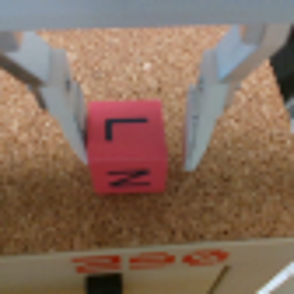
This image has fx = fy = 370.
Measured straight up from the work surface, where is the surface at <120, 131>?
It's 0.9 inches up.

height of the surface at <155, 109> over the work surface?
It's 0.9 inches up.

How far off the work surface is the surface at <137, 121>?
Its height is 0.9 inches.

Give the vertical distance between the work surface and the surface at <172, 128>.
It's 0.0 inches up.

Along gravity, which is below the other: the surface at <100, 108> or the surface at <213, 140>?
It's the surface at <213, 140>.

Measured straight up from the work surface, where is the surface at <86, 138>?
It's 0.8 inches up.

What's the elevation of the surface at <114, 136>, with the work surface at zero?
It's 0.9 inches up.

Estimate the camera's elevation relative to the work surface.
The camera is at 6.7 inches.

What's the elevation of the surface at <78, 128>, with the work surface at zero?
It's 1.2 inches up.

